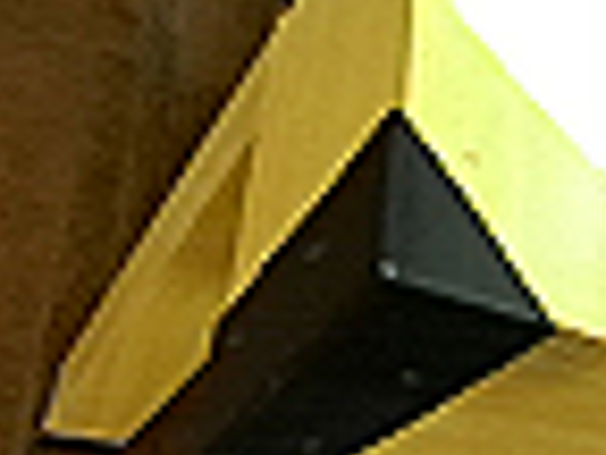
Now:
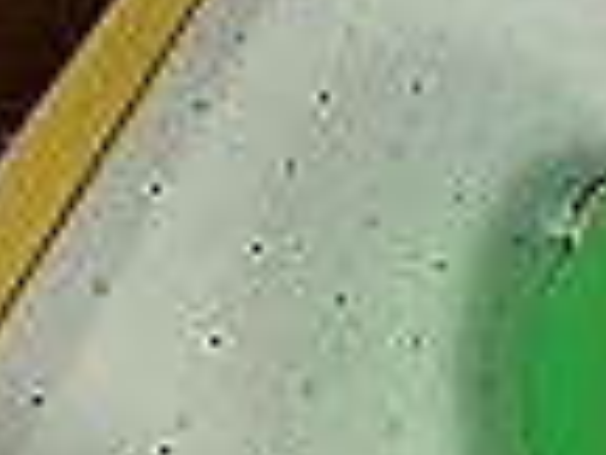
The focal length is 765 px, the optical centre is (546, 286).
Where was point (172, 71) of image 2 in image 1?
out of view
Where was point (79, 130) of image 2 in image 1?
out of view
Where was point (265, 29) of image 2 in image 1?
out of view
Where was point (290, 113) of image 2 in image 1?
out of view
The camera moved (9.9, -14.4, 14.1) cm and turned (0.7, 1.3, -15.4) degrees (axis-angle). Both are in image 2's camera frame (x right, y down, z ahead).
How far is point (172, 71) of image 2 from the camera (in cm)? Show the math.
Same point in image 1: out of view, so can't triangulate
Depth: about 18.1 cm
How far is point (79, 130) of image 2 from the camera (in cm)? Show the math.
Same point in image 1: out of view, so can't triangulate
Depth: about 14.8 cm
